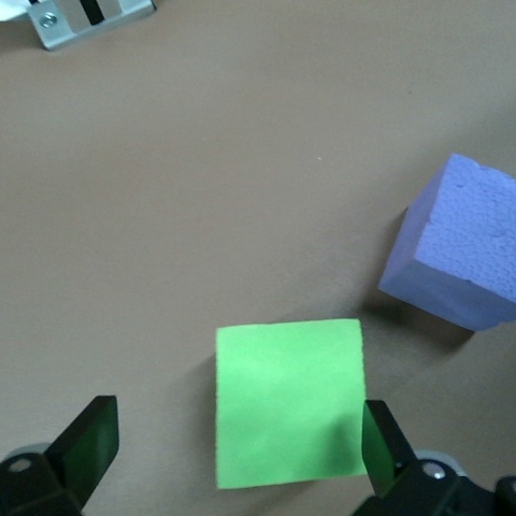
Input: Sweeping the purple block @ [472, 257] farther from the green block @ [290, 387]: fingers go on which side of the purple block @ [472, 257], left or right, in the camera view?
Output: Left.
Input: In the camera image, which one lacks the other on its left side: the green block @ [290, 387] or the purple block @ [472, 257]?
Output: The green block.
Input: In standard image coordinates, where y grows downward, which of the purple block @ [472, 257] or the green block @ [290, 387] has the smaller y value?
Output: The purple block.
